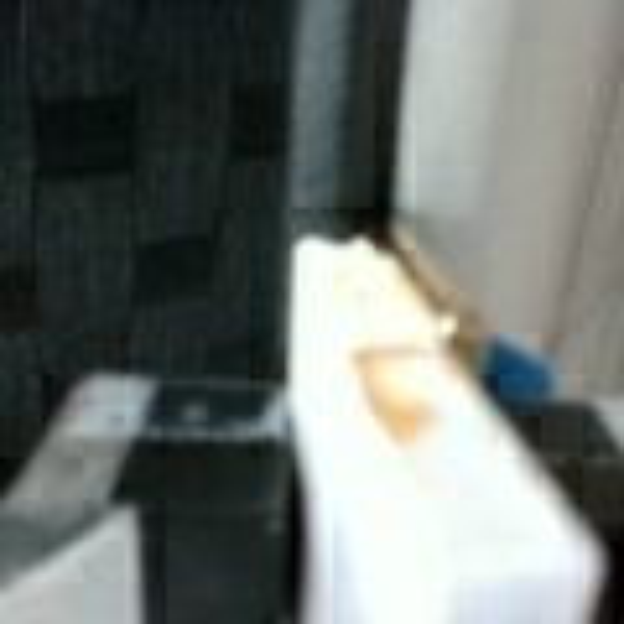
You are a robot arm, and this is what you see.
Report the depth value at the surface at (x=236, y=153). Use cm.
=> The depth is 29.9 cm.
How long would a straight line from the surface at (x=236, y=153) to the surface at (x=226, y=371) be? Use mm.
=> Estimated: 107 mm.
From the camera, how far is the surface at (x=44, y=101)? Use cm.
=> It's about 26.5 cm away.
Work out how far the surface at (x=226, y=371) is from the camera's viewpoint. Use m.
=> Its depth is about 0.362 m.
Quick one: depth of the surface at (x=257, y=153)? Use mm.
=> Close to 302 mm.
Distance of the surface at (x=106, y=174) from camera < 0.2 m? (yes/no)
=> No
